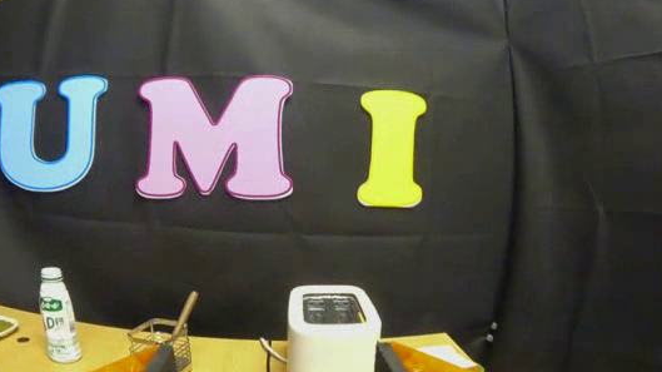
distance from the point at (527, 343) to the point at (388, 207)?
A. 140.0 centimeters
B. 214.0 centimeters
C. 91.6 centimeters
D. 60.0 centimeters
=> D
Find the distance between the point at (113, 246) and the camera.
A. 87.5 centimeters
B. 52.6 centimeters
C. 31.6 centimeters
D. 19.0 centimeters
=> A
is the point at (616, 236) closer than 200 centimeters to the camera
A. No
B. Yes
=> B
The point at (616, 236) from the point at (421, 282), distance?
A. 51.8 centimeters
B. 5.1 centimeters
C. 11.0 centimeters
D. 23.8 centimeters
=> A
